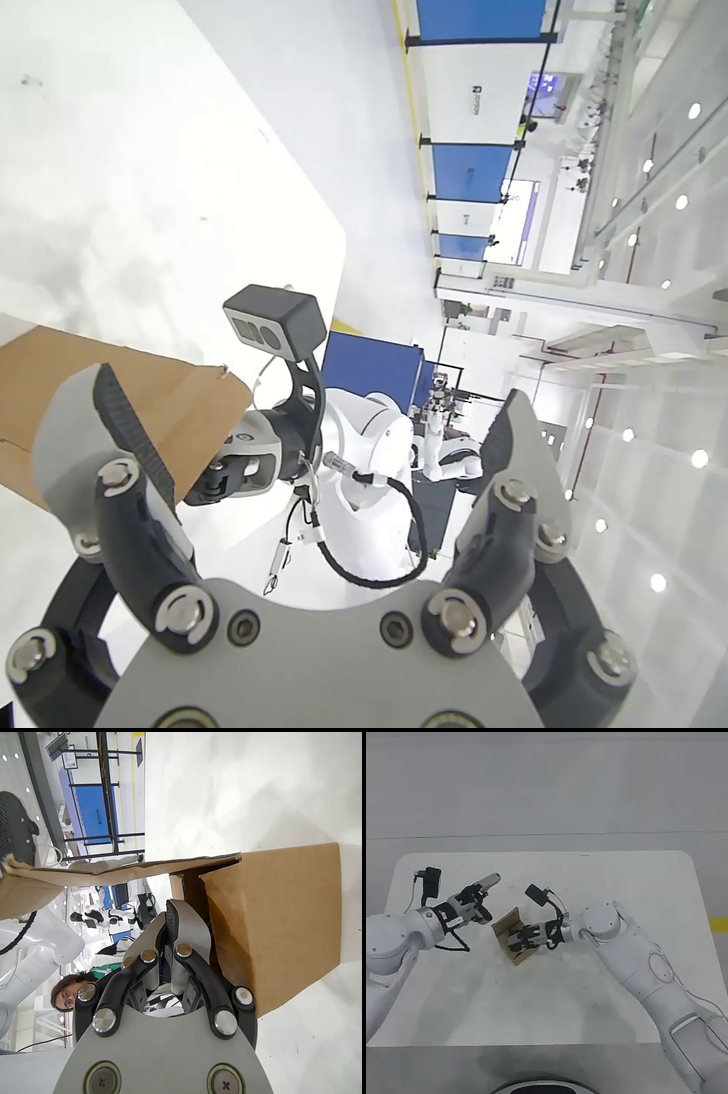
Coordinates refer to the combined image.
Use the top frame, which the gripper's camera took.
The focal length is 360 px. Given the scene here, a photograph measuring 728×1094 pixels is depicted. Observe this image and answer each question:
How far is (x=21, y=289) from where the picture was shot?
0.204 metres

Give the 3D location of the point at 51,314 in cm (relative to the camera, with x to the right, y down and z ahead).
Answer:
(-22.1, -3.6, 22.6)

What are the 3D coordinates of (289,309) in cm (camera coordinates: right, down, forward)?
(-4.3, -3.2, 20.5)

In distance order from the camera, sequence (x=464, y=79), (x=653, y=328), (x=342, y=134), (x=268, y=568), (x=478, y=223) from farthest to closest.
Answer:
(x=653, y=328) > (x=478, y=223) > (x=464, y=79) > (x=268, y=568) > (x=342, y=134)

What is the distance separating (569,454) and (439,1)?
8.203 m

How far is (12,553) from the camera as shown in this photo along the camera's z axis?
0.720 feet

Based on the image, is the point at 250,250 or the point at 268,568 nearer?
the point at 250,250

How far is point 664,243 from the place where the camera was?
7182 millimetres

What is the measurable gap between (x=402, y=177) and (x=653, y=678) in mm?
8178

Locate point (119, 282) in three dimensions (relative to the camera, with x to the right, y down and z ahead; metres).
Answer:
(-0.202, -0.068, 0.274)

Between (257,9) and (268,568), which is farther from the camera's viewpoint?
(268,568)

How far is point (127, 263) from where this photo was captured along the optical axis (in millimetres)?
279

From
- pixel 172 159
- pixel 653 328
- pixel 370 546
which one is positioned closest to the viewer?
pixel 172 159

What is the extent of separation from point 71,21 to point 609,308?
26.067 feet

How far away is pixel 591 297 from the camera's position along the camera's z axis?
676.9cm

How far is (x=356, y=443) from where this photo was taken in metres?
0.311

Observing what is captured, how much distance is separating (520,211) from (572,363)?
3288mm

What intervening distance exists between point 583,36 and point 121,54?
30.290ft

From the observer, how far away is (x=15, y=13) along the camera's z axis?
16.7cm

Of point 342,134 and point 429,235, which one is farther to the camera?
point 429,235

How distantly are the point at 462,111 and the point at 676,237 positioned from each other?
5.732 m

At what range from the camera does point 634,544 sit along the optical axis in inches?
266.16

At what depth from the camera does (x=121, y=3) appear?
0.226 metres
